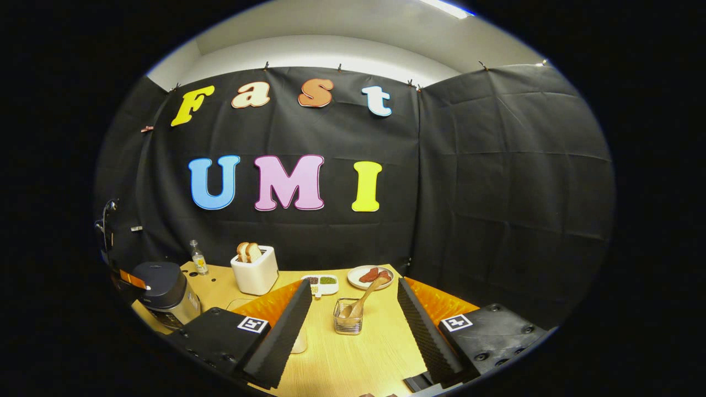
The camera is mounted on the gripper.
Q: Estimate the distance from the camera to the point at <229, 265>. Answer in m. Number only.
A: 0.727
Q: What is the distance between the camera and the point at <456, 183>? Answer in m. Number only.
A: 0.868
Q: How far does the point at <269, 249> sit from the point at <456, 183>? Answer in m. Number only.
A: 1.014
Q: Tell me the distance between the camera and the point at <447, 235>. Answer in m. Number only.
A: 0.894
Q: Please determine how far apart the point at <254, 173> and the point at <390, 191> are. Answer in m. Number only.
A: 0.758
